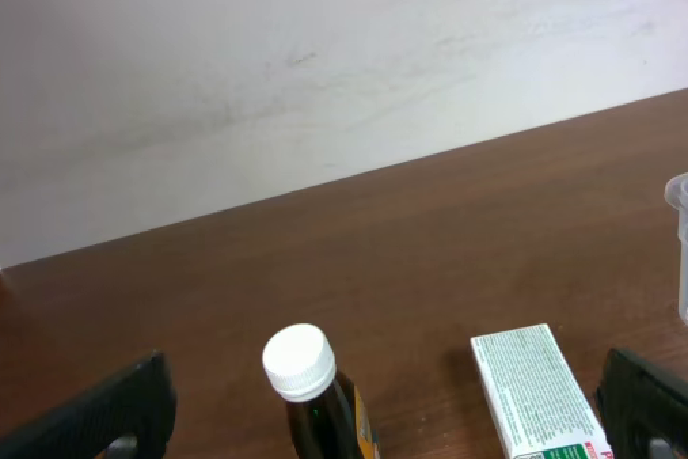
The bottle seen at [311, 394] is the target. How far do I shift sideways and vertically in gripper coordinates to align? left 3.1 centimetres, down 6.7 centimetres
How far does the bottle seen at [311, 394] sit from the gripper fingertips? about 9.2 centimetres
